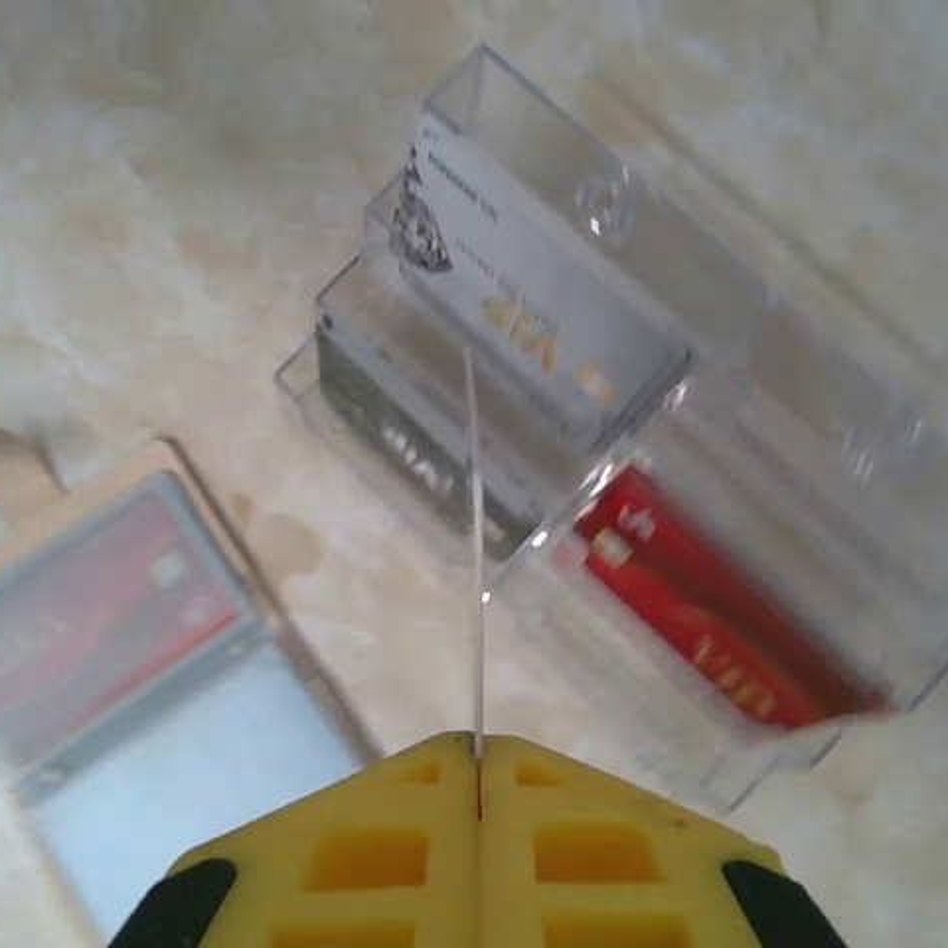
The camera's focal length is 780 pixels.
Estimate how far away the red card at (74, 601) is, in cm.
27.1
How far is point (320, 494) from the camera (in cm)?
27.7
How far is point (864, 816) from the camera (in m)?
0.263
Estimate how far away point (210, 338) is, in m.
0.286
